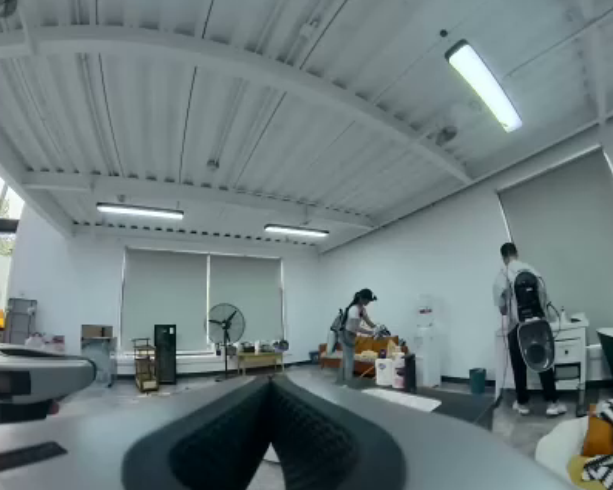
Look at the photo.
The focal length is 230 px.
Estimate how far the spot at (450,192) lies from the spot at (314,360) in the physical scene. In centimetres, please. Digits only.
421.8
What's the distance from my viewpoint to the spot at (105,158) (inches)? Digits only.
76.6
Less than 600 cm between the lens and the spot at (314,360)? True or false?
True
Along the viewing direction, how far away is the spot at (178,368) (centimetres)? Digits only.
346.4
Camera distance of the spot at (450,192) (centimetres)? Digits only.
305.2
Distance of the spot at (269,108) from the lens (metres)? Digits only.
1.841
